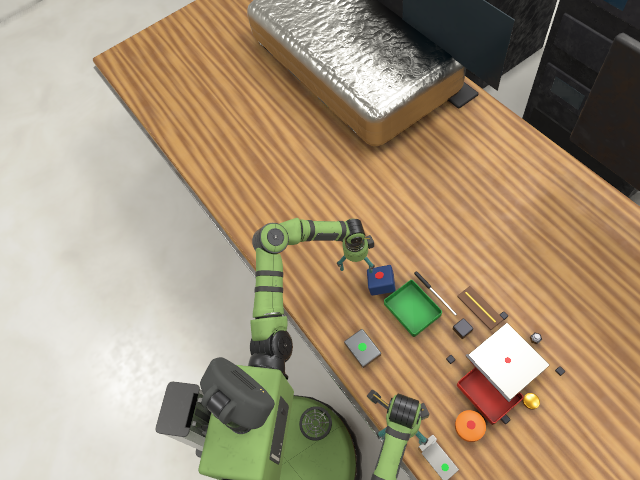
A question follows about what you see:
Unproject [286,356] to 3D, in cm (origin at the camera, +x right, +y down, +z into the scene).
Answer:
(-9.2, 31.8, 146.3)

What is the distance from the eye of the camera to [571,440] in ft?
5.27

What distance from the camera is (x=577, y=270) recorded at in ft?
6.10

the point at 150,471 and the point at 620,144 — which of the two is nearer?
the point at 620,144

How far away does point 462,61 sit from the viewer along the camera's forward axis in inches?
81.84

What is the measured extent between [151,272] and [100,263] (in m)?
0.32

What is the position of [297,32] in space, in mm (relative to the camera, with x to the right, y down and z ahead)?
(-96, -884, 2279)

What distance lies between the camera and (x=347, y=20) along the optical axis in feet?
7.48

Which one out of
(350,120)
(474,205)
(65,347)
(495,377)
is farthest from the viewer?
(65,347)

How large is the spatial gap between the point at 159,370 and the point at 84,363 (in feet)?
1.34

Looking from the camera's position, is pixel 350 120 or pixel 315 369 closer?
pixel 350 120

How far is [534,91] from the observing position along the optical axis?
2864 mm

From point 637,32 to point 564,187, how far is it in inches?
29.86

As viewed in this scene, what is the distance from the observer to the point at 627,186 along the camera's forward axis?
271.5 cm

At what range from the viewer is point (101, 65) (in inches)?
104.36

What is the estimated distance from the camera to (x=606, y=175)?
2.77m

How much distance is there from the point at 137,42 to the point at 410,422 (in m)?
2.35

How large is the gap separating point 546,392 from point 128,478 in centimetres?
186.6

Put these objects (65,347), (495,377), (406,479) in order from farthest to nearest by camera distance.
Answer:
(65,347) → (406,479) → (495,377)

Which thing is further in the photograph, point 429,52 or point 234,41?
point 234,41

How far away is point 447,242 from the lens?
1.97 meters

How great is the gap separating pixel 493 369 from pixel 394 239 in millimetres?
585

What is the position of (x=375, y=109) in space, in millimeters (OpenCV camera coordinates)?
(211, -496, 2035)
